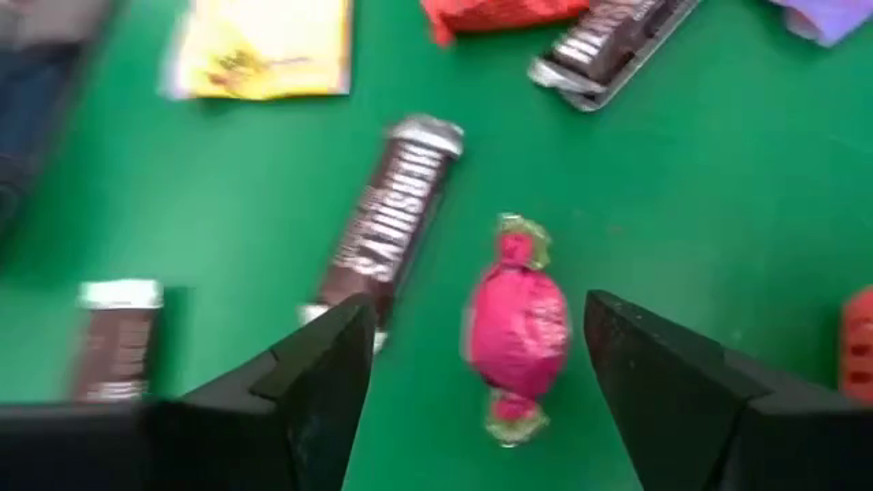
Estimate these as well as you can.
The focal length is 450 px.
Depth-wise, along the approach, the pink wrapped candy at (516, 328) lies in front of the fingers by 1.5 centimetres.
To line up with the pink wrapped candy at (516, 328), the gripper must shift right.
